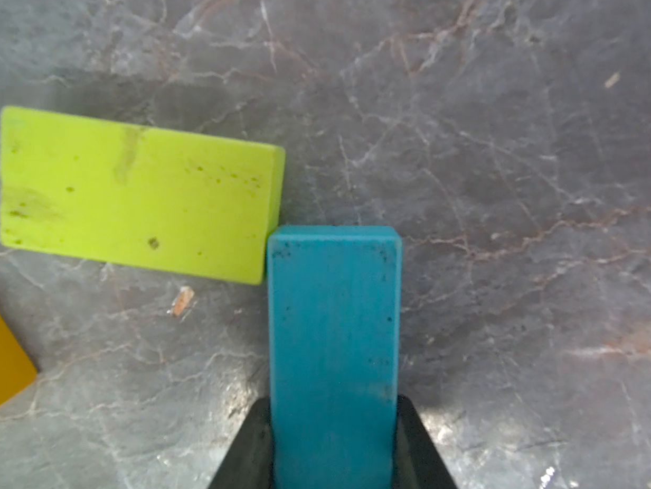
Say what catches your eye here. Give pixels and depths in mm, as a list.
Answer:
- lime block [135, 195]: 81 mm
- teal block [333, 356]: 80 mm

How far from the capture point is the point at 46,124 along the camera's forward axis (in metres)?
0.078

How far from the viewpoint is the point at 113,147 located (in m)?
0.079

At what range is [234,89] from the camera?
89 mm

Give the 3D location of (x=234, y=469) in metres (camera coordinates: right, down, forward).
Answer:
(-0.018, 0.041, 0.073)

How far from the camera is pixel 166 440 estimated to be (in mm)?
108

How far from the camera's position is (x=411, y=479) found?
72mm

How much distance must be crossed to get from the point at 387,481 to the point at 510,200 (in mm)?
71

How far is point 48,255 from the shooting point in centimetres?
9.9

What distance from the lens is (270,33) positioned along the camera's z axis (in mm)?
86

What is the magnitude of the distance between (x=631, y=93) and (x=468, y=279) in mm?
59

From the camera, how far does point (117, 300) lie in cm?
10.1

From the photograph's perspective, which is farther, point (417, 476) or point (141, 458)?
point (141, 458)

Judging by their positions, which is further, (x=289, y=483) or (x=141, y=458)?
(x=141, y=458)

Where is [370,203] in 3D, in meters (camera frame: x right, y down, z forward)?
(0.012, -0.010, 0.092)

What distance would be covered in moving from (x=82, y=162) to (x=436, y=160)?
0.084 metres

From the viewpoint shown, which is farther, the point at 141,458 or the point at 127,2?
the point at 141,458

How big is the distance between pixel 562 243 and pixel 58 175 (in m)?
0.124
